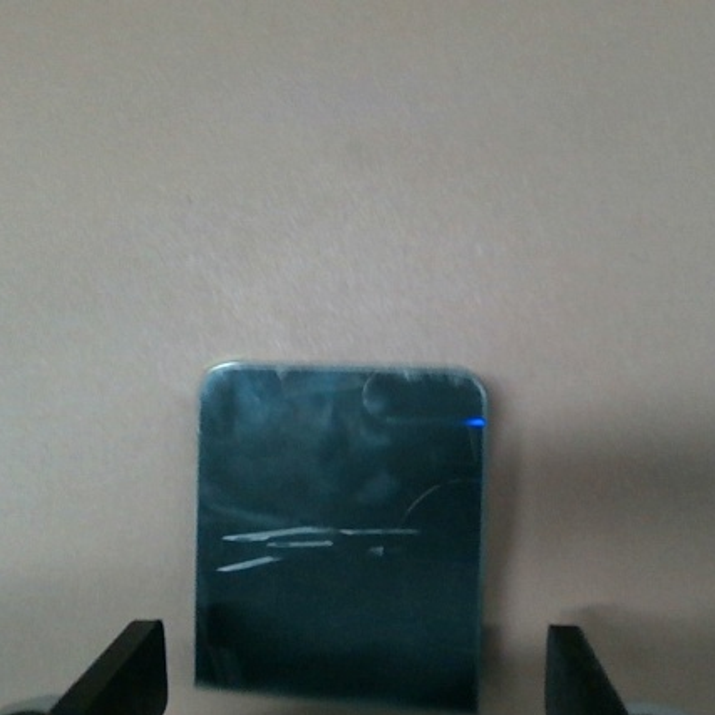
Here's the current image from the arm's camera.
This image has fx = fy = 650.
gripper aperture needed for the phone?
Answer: 0.073 m.
